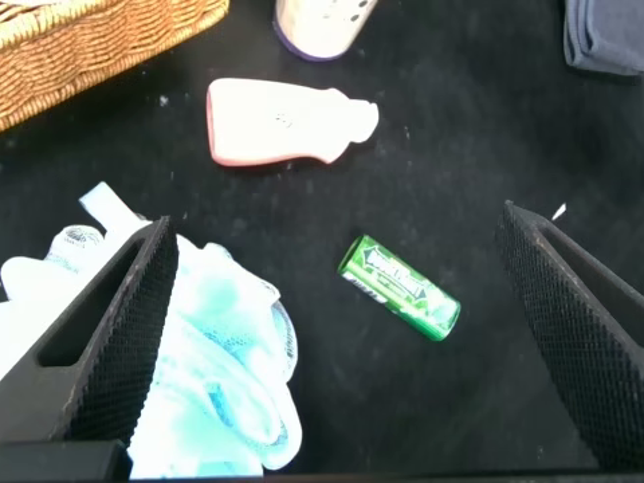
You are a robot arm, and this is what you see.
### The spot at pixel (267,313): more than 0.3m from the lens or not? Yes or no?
no

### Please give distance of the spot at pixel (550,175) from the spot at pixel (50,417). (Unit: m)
0.396m

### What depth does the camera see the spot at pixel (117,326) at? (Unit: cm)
7.9cm

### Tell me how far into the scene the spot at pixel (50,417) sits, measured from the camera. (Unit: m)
0.061m

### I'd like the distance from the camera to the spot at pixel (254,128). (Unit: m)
0.260m

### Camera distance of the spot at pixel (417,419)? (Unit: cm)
27.4cm

